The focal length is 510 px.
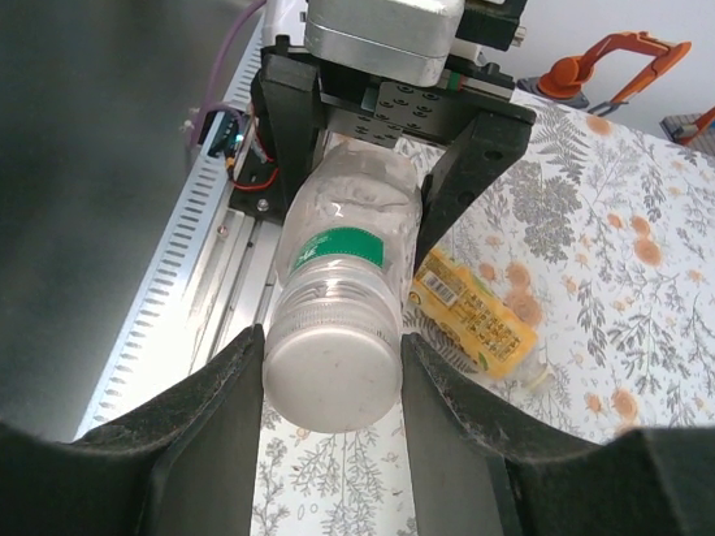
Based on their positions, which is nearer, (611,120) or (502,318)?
(502,318)

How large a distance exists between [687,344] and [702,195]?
0.265 m

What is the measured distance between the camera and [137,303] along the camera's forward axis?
1.516 ft

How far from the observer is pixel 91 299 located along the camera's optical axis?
0.453m

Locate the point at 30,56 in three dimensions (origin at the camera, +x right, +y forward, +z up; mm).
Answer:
(-370, 566, 239)

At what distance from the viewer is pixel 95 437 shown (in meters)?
0.073

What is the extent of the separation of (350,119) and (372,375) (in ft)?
0.437

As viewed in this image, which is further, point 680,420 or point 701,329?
point 701,329

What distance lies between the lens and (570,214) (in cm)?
66.2

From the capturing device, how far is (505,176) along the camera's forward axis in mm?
666

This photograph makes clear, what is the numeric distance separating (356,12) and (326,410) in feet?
0.383

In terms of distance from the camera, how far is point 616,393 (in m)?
0.548

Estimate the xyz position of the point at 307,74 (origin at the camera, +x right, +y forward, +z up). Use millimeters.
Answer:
(-21, 211, 79)

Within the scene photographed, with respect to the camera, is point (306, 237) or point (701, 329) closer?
point (306, 237)

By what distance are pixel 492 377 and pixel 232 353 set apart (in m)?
0.440

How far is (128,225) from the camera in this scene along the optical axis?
498mm

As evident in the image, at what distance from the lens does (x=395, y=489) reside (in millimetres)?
442
